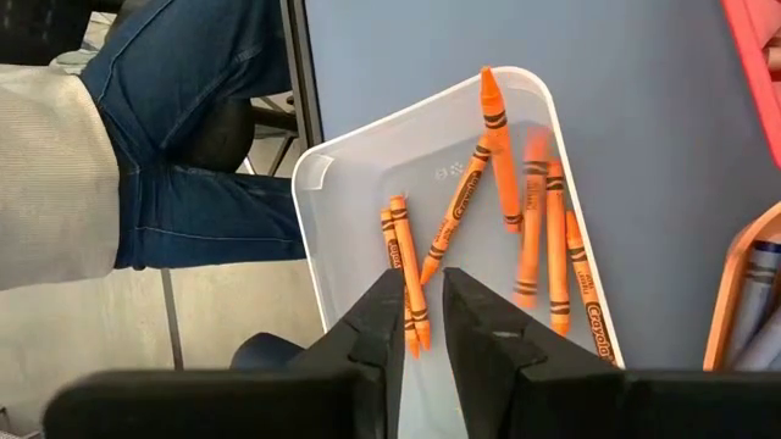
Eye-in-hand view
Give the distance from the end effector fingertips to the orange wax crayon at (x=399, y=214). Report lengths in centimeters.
13.0 centimeters

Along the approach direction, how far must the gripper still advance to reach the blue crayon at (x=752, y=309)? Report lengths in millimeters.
38 millimeters

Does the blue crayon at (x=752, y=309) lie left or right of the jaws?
right

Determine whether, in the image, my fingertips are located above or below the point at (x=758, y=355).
above

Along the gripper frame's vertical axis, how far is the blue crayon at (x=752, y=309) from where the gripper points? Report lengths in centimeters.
down: 3.2 centimeters

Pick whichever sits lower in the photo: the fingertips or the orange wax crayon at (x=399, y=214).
the fingertips

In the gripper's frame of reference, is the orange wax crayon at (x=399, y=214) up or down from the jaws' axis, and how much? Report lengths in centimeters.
down: 2.5 centimeters

